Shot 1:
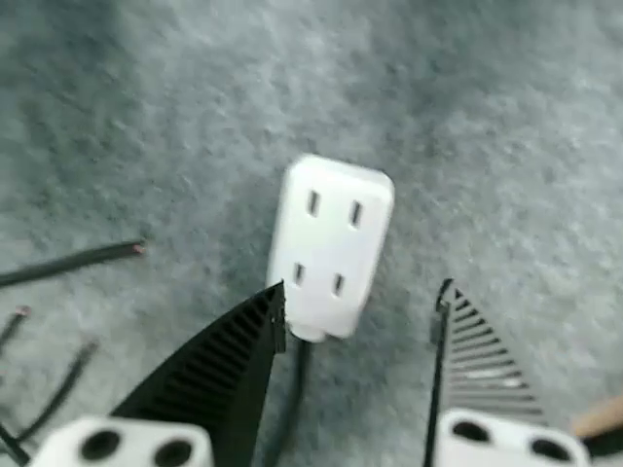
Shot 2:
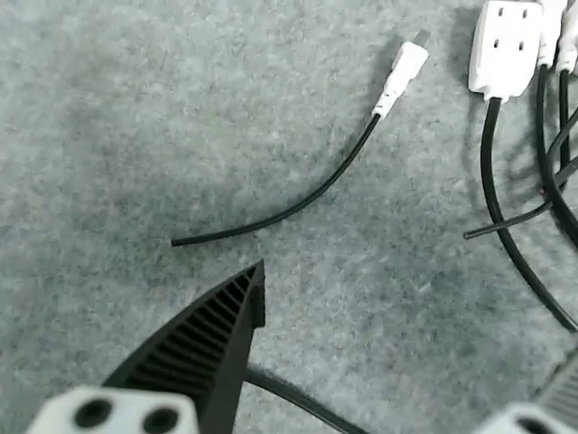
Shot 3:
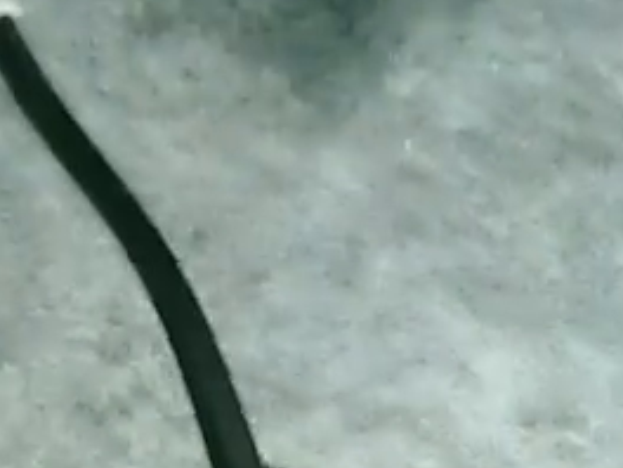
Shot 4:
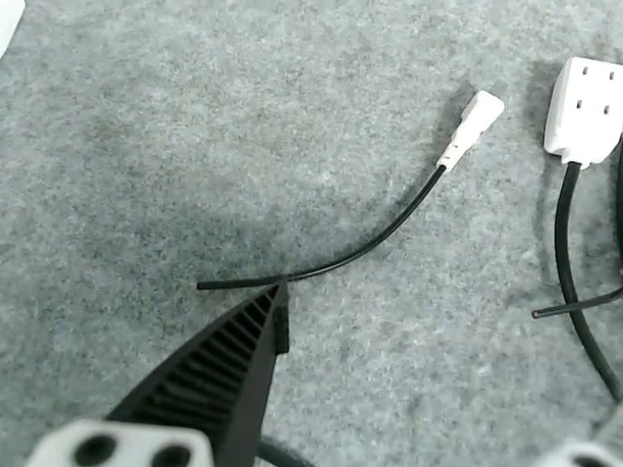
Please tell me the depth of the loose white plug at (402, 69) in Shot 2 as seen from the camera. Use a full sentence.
The camera sees the loose white plug at (402, 69) in Shot 2 at a depth of 8.2 inches.
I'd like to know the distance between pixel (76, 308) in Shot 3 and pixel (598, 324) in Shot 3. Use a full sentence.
The estimated distance from pixel (598, 324) in Shot 3 to pixel (76, 308) in Shot 3 is 3.4 inches.
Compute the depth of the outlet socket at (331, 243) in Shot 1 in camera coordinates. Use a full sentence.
From where the picture was taken, the outlet socket at (331, 243) in Shot 1 is about 4.8 inches away.
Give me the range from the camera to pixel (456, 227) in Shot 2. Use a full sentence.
The estimated depth of pixel (456, 227) in Shot 2 from the camera is 7.9 inches.
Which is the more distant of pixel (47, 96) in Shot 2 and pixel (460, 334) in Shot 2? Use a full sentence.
Of the pair pixel (47, 96) in Shot 2 and pixel (460, 334) in Shot 2, the one farther out is pixel (47, 96) in Shot 2.
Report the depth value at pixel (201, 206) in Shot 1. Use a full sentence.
Along the camera's viewing axis, pixel (201, 206) in Shot 1 is 5.7 inches out.
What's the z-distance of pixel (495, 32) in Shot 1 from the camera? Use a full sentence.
Seen from the camera, pixel (495, 32) in Shot 1 lies at a depth of 4.5 inches.
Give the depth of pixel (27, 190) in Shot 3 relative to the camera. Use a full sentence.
The distance between the camera and pixel (27, 190) in Shot 3 comes out to 6.7 inches.
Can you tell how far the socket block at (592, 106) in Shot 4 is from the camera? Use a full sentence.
The z-distance from the camera to the socket block at (592, 106) in Shot 4 is 8.3 inches.
